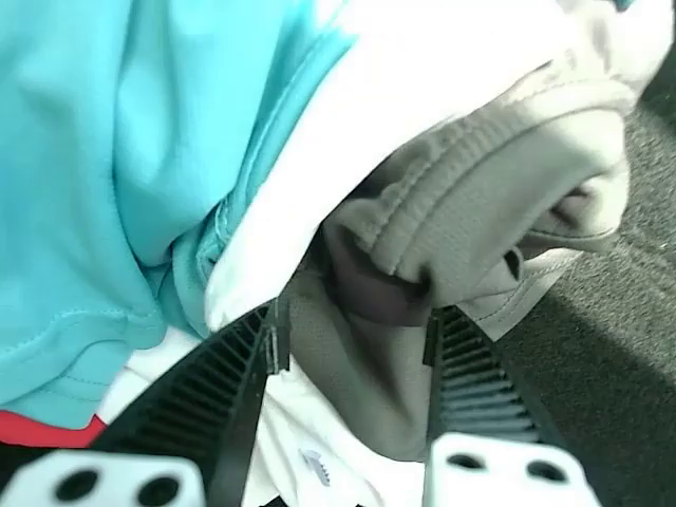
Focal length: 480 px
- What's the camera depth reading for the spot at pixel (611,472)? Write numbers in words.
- Twenty-four centimetres.
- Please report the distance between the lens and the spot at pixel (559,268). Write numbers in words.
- Nineteen centimetres.
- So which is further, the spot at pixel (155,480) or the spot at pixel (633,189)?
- The spot at pixel (633,189).
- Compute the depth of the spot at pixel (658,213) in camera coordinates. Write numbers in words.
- Eighteen centimetres.
